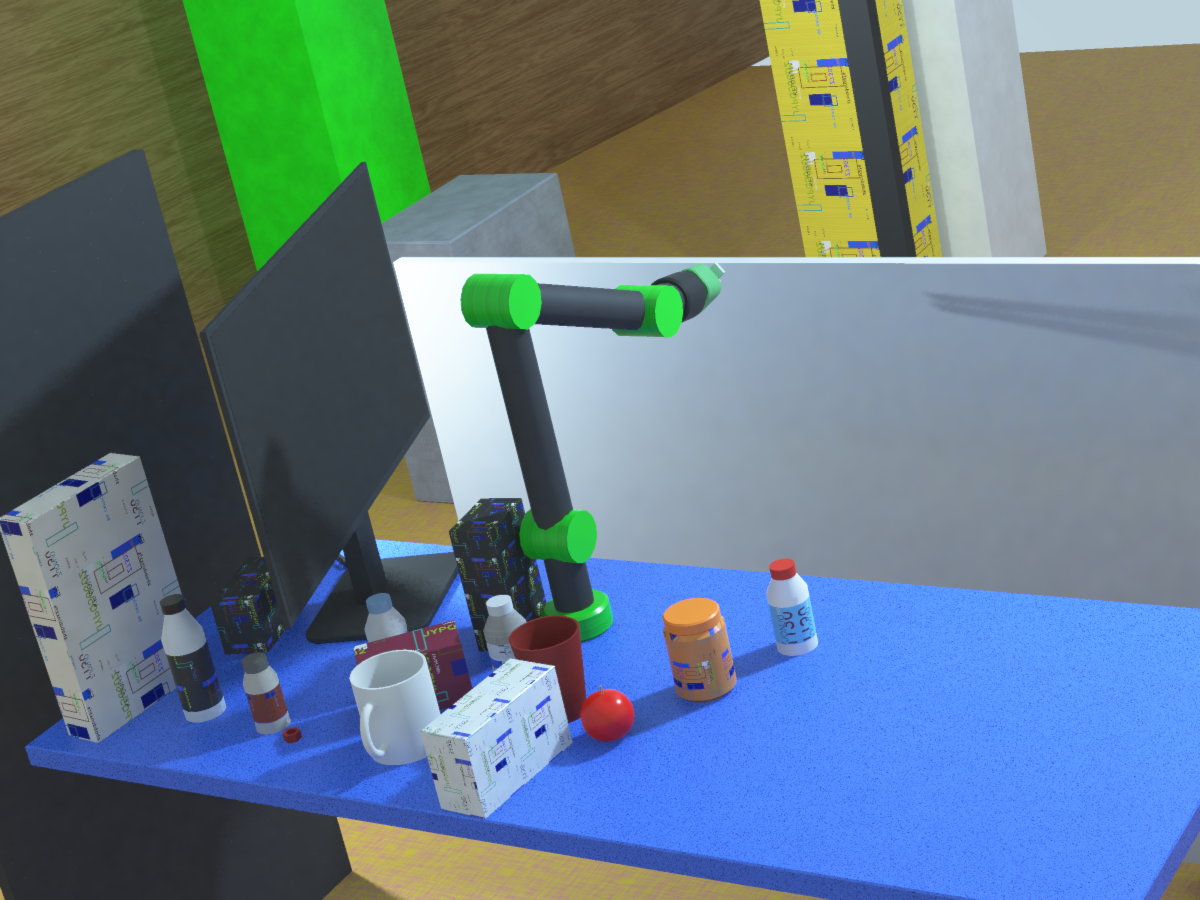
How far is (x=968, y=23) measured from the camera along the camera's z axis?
16.851 ft

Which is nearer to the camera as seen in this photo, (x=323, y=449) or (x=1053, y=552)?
(x=323, y=449)

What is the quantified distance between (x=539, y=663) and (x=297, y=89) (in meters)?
3.269

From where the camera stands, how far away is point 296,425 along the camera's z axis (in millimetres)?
2867

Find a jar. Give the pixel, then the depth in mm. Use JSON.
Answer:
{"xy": [698, 650], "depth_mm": 2656}

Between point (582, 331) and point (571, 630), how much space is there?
777 millimetres

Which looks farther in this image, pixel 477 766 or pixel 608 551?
pixel 608 551

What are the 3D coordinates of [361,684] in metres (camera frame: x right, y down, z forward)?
(-0.277, 0.272, 2.730)

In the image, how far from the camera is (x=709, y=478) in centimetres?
339.4

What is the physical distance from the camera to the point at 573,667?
2.684 meters

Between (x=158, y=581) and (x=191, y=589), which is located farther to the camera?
(x=191, y=589)

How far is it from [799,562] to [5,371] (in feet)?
3.736

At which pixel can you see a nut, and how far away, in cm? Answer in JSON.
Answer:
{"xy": [292, 735], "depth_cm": 279.8}

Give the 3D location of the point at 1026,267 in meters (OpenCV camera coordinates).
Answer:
(0.540, -0.231, 2.975)

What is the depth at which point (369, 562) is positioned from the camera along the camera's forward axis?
3081 mm

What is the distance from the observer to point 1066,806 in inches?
92.41

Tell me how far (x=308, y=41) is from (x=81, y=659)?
117.90 inches

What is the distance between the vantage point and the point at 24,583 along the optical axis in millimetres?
2846

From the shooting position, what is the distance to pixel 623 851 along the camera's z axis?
2457mm
